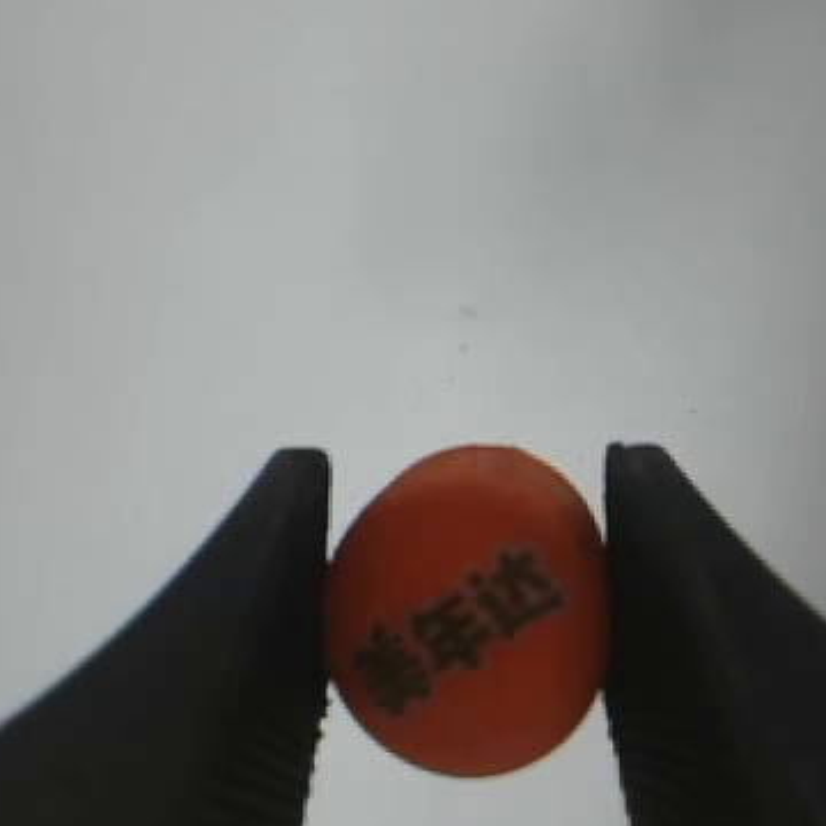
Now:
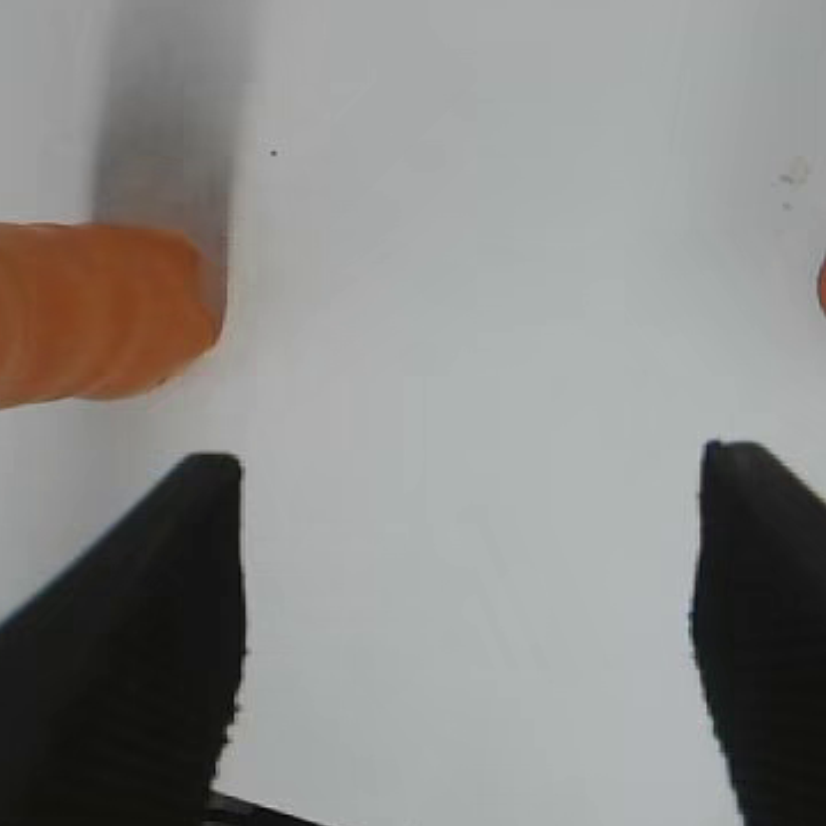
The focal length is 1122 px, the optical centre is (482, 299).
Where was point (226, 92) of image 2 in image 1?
out of view
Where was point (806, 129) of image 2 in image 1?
[475, 258]
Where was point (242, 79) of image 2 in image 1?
out of view
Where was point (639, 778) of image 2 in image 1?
out of view
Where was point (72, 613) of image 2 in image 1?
on the gripper
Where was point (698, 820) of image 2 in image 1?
out of view
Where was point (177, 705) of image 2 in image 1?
on the gripper
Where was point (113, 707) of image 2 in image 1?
on the gripper
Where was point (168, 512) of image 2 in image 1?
on the gripper
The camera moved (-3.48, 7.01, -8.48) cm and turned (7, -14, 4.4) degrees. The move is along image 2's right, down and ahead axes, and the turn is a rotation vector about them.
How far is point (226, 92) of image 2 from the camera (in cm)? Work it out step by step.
Same point in image 1: out of view, so can't triangulate
Depth by eye ≈ 42.2 cm
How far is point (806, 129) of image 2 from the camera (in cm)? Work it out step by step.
Same point in image 1: (475, 258)
Lens distortion: small
Without the rotation = (475, 258) rotated by (-7, 14, -4.4) degrees = (757, 387)
Disparity in y = 387 − 129 = 258 px
Pixels from centre = 387 − 299 = 88 px
Depth = (focal length × move down − pixels from centre × move ahead) ÷ disparity = (1122 × 7.01 − 88 × (-8.48)) ÷ 258 = (7865.22 − (-746.24)) ÷ 258 = 8611.46 ÷ 258 = 33.4 cm
